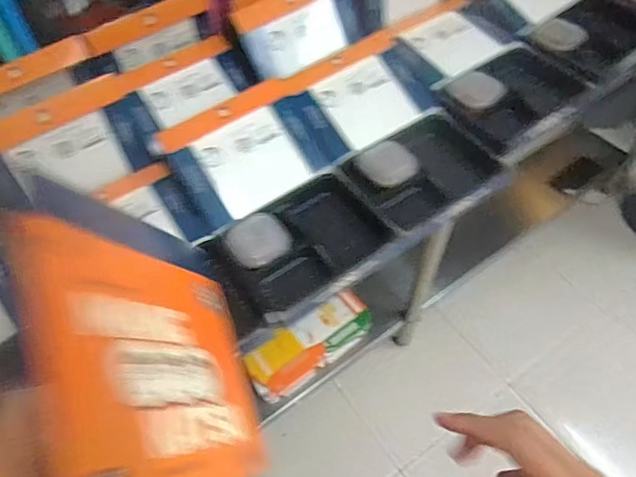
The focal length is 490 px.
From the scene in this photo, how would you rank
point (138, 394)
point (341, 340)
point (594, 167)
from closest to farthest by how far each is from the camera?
point (138, 394) → point (341, 340) → point (594, 167)

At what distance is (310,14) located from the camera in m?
0.843

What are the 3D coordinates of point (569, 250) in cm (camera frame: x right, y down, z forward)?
(77.6, 3.6, 157.8)

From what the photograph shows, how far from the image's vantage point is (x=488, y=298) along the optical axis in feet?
4.999

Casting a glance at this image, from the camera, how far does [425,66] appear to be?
2.847 ft

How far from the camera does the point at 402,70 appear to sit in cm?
84.7

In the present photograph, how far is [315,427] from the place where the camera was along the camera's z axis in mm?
1296

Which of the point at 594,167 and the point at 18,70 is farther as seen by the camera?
the point at 594,167

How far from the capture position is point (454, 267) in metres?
1.546

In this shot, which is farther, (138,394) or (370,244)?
(370,244)

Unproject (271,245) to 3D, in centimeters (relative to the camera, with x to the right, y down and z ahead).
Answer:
(-6.8, 1.1, 69.9)

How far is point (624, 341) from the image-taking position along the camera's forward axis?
156.4 centimetres

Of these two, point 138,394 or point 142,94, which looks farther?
point 142,94

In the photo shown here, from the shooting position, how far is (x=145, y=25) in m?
0.779

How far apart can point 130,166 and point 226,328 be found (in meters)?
0.424

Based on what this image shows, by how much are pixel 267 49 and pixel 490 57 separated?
39.3 cm

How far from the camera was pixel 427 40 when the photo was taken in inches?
36.89

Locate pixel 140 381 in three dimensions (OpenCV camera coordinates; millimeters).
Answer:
(-108, 87, 290)

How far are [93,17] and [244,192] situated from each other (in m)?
0.447

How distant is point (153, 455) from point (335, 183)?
1.785 feet

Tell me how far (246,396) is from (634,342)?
5.026 feet

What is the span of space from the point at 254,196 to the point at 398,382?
3.090 feet

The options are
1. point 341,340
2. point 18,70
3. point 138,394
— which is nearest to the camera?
point 138,394
